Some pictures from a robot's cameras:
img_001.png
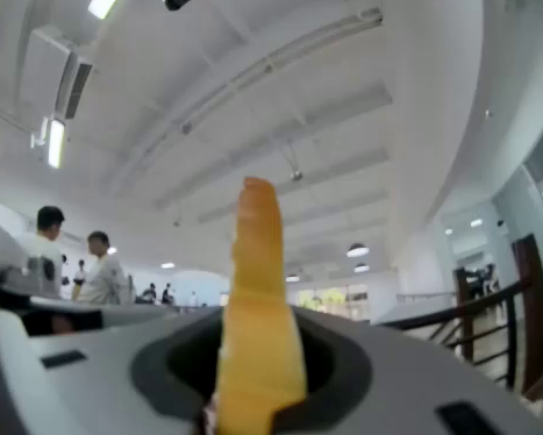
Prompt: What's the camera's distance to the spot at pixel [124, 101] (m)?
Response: 1.7

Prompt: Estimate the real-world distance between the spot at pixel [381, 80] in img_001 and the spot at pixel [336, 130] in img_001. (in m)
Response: 1.1

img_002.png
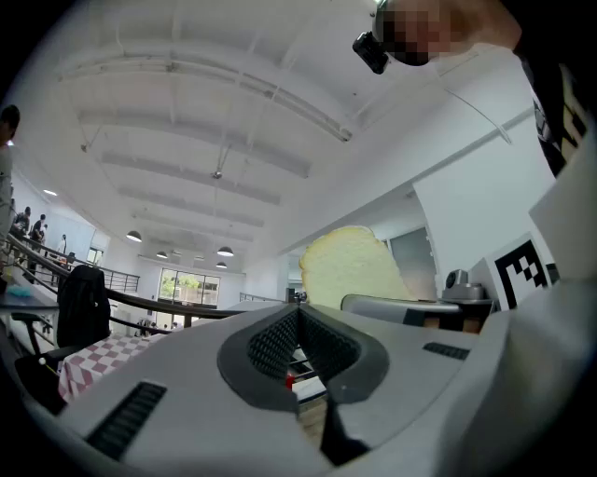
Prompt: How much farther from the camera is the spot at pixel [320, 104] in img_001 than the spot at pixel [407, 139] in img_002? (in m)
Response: 1.2

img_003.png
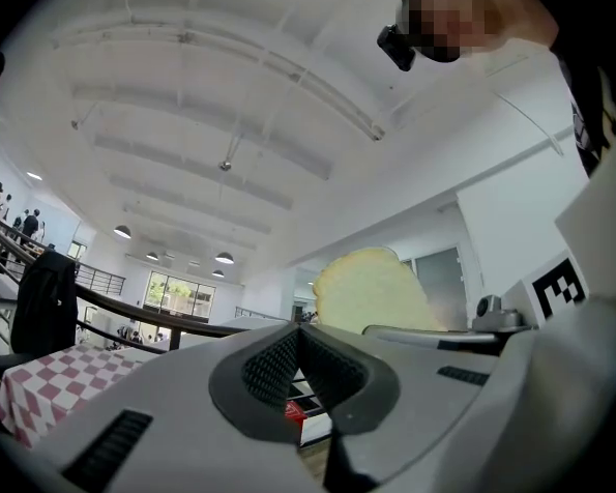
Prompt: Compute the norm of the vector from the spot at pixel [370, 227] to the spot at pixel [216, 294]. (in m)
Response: 6.9

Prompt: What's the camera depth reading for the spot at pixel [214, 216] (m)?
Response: 4.3

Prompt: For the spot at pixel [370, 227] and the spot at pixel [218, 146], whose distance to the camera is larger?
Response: spot at pixel [218, 146]

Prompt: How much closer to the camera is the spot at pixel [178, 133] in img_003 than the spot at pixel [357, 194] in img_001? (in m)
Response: 2.6

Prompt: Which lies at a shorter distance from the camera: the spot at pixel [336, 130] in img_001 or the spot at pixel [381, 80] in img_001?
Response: spot at pixel [381, 80] in img_001

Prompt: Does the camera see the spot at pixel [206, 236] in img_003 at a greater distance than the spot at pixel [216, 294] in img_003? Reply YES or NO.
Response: NO

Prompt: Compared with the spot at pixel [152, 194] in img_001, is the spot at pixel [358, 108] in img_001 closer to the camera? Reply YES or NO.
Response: YES

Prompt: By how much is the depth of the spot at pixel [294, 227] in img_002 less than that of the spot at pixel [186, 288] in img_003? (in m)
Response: 2.7

